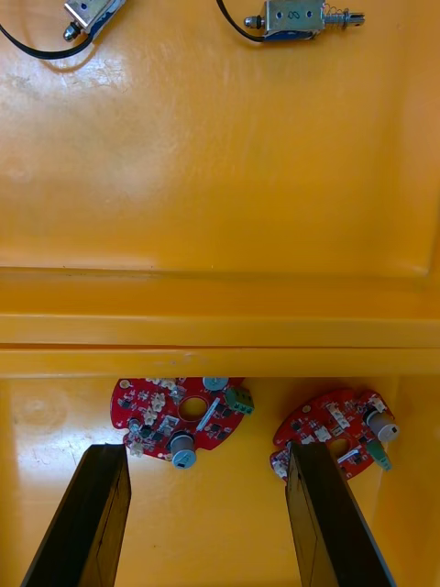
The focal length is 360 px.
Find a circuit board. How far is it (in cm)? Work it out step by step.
Location: (150, 415)
Opposite edges: (111, 419), (241, 419)
Apparent size = 241 - 111 = 130 px
Real size ≈ 8.8 cm
Depth = focal length · real size / apparent size = 360 · 8.8 / 130 = 24.4 cm
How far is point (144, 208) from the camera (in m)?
0.212
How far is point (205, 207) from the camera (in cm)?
21.5
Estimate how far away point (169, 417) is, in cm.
23.9
